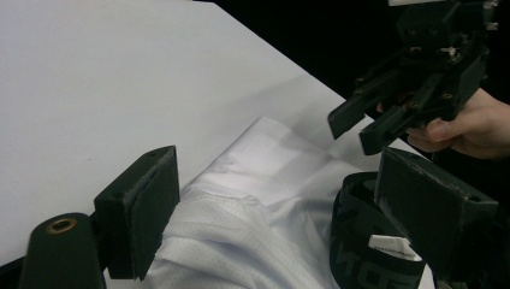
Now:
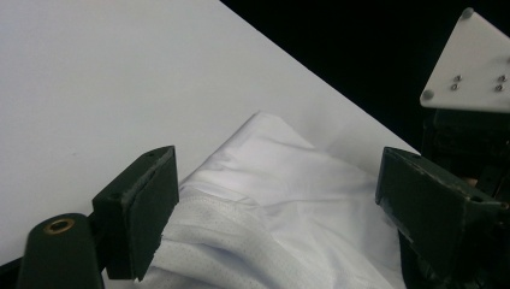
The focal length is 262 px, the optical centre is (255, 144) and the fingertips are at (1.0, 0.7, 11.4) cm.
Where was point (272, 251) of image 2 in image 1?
[272, 243]
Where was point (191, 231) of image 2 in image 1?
[197, 228]
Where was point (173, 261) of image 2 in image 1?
[182, 255]
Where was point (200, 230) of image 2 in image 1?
[206, 226]
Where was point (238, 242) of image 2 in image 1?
[241, 236]
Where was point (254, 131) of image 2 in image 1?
[257, 136]
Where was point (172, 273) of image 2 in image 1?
[181, 266]
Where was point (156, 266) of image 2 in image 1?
[167, 259]
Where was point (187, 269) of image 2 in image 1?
[194, 262]
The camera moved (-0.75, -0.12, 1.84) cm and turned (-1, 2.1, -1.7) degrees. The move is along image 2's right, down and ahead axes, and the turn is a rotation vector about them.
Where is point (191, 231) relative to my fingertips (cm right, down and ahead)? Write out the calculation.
Match in image 1: (197, 228)
Lens distortion: small
With the camera's turn undone = (197, 228) rotated by (1, -2.1, 1.7) degrees = (185, 222)
Shift in y = 222 - 231 = -9 px, too small to triangulate
Estimated depth ≈ 13.6 cm
Right of the camera = (x - centre x) * depth / focal length = (191 - 255) * 13.6 / 262 = -3.3 cm
Down from the camera = (y - centre y) * depth / focal length = (231 - 144) * 13.6 / 262 = 4.5 cm
From the fingertips = (right, down, depth) - fingertips = (-3.3, 4.5, 13.6) - (1.0, 0.7, 11.4) = (-4.3, 3.8, 2.2) cm
Between the fingers? no
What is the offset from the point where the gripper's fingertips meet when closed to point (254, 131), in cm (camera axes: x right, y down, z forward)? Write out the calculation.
Match in image 1: (257, 136)
Lens distortion: small
With the camera's turn undone = (257, 136) rotated by (1, -2.1, 1.7) degrees = (248, 131)
Shift in x = 248 - 254 = -6 px, too small to triangulate
Estimated depth ≈ 25.9 cm
Right of the camera = (x - centre x) * depth / focal length = (254 - 255) * 25.9 / 262 = -0.1 cm
Down from the camera = (y - centre y) * depth / focal length = (131 - 144) * 25.9 / 262 = -1.3 cm
From the fingertips = (right, down, depth) - fingertips = (-0.1, -1.3, 25.9) - (1.0, 0.7, 11.4) = (-1.1, -2.0, 14.5) cm
Between the fingers? no
